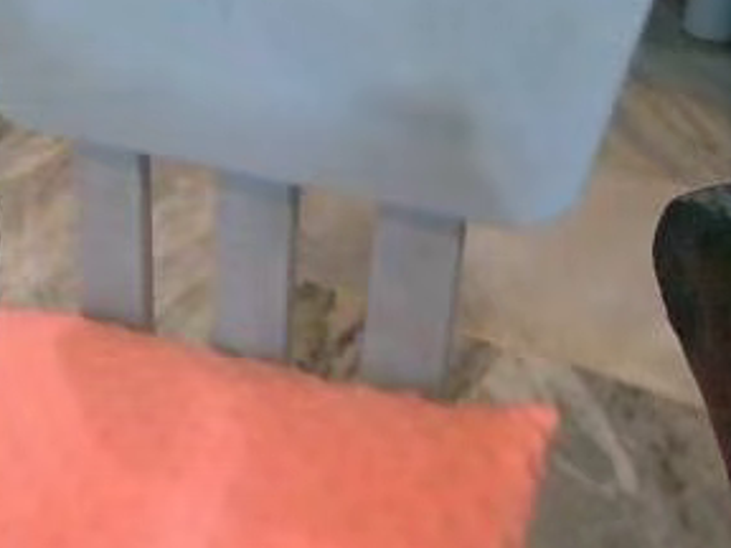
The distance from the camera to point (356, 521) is 510 millimeters.
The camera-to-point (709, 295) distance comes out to 100 millimeters.
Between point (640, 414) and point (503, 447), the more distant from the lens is point (640, 414).
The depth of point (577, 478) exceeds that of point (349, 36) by 511 millimeters.
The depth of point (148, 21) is 504 millimeters.
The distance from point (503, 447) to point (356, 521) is 86 millimeters.
